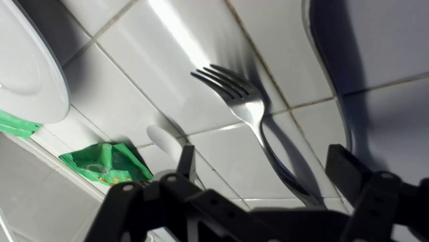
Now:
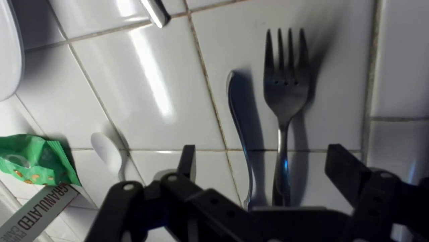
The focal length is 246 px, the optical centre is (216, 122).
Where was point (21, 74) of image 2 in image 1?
[66, 86]
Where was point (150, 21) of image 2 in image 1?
out of view
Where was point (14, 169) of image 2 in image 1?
[98, 177]
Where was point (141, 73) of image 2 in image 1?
[171, 48]
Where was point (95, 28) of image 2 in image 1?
[110, 14]
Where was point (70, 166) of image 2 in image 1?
[141, 164]
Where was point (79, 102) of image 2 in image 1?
[126, 100]
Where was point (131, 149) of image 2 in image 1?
[188, 134]
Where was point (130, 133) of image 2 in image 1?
[181, 118]
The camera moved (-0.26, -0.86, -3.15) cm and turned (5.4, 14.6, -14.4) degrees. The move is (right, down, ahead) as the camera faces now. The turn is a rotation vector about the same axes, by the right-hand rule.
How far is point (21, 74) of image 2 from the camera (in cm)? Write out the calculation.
In image 1: (66, 86)
Lens distortion: small
Without the rotation = (66, 86) rotated by (-5.4, -14.6, 14.4) degrees = (-18, 52)
Shift in x = -18 - 21 = -39 px
Pixels from centre = -18 - 216 = -234 px
Depth = (focal length * move right - pixels from centre * move ahead) / shift = (246 * (-0.26) - (-234) * (-3.15)) / (-39) = (-63.96 - 737.1) / (-39) = -801.06 / (-39) = 20.5 cm
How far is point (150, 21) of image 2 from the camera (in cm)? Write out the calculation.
In image 1: out of view, so can't triangulate
Depth ~ 16.6 cm
